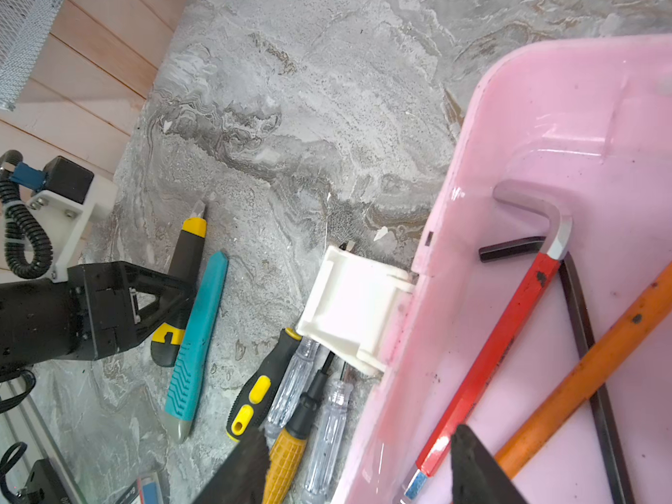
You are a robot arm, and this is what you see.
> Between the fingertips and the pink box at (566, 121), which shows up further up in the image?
The pink box at (566, 121).
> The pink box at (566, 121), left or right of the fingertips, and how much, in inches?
Right by 4.5 inches.
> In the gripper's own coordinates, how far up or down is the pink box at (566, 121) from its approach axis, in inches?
Up by 2.7 inches.
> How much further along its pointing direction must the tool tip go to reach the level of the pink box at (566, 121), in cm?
Around 12.0 centimetres.
